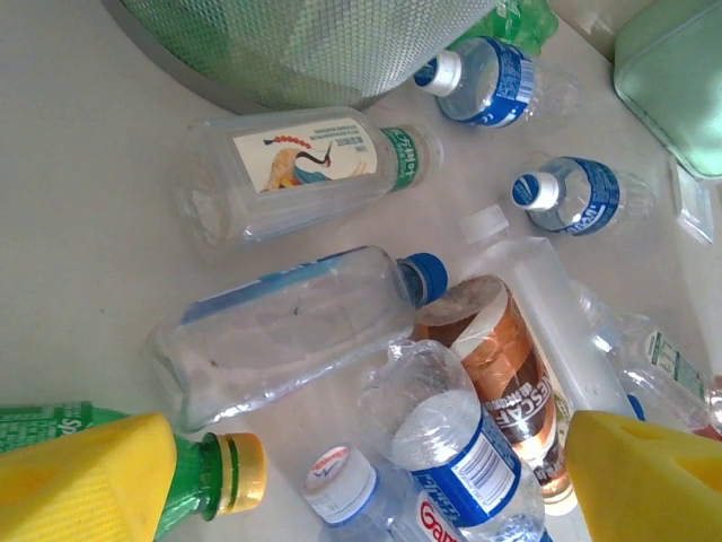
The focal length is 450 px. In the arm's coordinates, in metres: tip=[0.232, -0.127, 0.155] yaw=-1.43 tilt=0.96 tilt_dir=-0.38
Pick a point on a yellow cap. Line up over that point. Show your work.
Yellow cap: at (249, 472)
Going straight down, the gripper lands at: (216, 433)
Offset right in the picture ≈ 0.012 m
Offset up in the picture ≈ -0.015 m
Picture right, in the arm's axes = (cos(yaw), sin(yaw)) = (cos(-1.43), sin(-1.43)) = (0.140, -0.990)
Picture up, in the arm's axes = (-sin(yaw), cos(yaw)) = (0.990, 0.140)
Move = offset right * picture right + offset up * picture up = 0.012 * (0.140, -0.990) + (-0.015) * (0.990, 0.140) = (-0.013, -0.014) m
Target = tip + move = (0.232, -0.127) + (-0.013, -0.014) = (0.219, -0.141) m
Length of the move = sqrt((-0.013)^2 + (-0.014)^2) = 0.019 m
Lined up before moving (within 0.02 m)? 0.019 < 0.02, so yes
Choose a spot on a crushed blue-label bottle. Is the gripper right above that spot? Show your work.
Crushed blue-label bottle: at (466, 453)
Going straight down, the gripper lands at: (216, 433)
Offset right in the picture ≈ 0.115 m
Offset up in the picture ≈ -0.011 m
Picture right, in the arm's axes = (cos(yaw), sin(yaw)) = (cos(-1.43), sin(-1.43)) = (0.140, -0.990)
Picture up, in the arm's axes = (-sin(yaw), cos(yaw)) = (0.990, 0.140)
Move = offset right * picture right + offset up * picture up = 0.115 * (0.140, -0.990) + (-0.011) * (0.990, 0.140) = (0.005, -0.115) m
Target = tip + move = (0.232, -0.127) + (0.005, -0.115) = (0.237, -0.242) m
Length of the move = sqrt(0.005^2 + (-0.115)^2) = 0.115 m
Lined up (within 0.02 m)? 0.115 >= 0.02, so no
